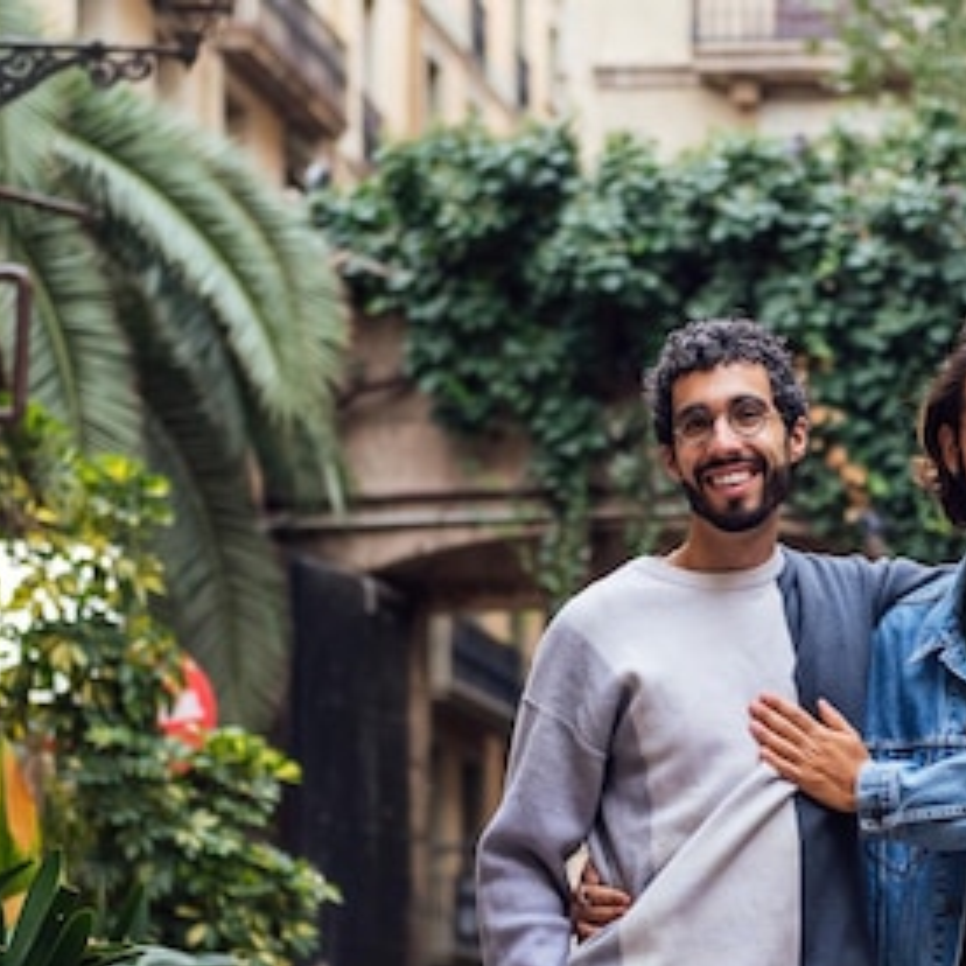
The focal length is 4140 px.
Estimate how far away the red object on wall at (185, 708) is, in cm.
1578.9
